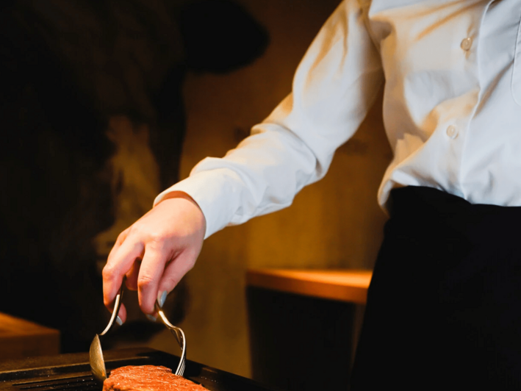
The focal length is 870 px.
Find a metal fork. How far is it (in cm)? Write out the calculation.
Position in the image: (177, 336)
Endpoints: (158, 299), (184, 370)
Size in pixels = √((184 − 158)² + (370 − 299)²) = 76 px
Real size ≈ 8.4 cm
Depth = focal length × real size ÷ size in pixels = 870 × 8.4 ÷ 76 = 96.2 cm
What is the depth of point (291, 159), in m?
1.15
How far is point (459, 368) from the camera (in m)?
0.96
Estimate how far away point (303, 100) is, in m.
1.18
